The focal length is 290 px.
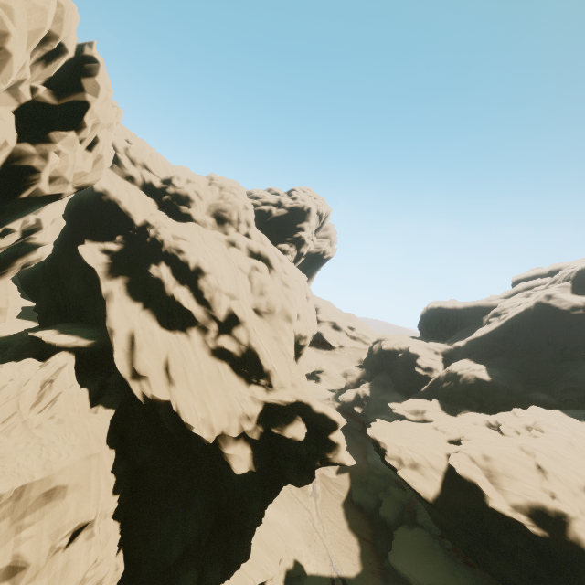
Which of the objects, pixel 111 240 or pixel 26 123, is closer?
pixel 26 123

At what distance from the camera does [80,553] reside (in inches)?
584

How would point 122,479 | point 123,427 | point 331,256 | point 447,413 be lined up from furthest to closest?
1. point 331,256
2. point 447,413
3. point 123,427
4. point 122,479

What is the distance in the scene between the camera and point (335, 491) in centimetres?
4666

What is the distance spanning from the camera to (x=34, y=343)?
79.8 feet

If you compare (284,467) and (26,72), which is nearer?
(26,72)

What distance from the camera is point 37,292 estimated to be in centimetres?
2919

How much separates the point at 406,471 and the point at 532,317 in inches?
1739

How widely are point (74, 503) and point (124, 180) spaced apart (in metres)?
32.9

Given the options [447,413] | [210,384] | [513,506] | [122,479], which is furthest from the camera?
[447,413]

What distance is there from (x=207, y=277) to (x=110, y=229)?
12.4m

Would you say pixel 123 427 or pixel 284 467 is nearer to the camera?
pixel 123 427

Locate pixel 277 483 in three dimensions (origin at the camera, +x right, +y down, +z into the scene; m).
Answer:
(-1.29, 16.26, 24.95)

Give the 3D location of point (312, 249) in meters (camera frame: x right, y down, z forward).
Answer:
(4.26, -9.20, 63.34)

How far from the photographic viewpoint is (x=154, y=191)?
121 feet

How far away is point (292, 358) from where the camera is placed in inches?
1133

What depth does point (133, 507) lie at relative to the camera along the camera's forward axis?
64.4ft

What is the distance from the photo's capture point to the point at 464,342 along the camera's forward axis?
207ft

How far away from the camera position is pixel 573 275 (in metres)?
59.0

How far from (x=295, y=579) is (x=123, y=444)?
27.7m

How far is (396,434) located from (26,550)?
113ft

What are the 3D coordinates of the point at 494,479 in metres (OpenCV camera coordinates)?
(19.39, 17.90, 28.02)

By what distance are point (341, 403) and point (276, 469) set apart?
155 ft
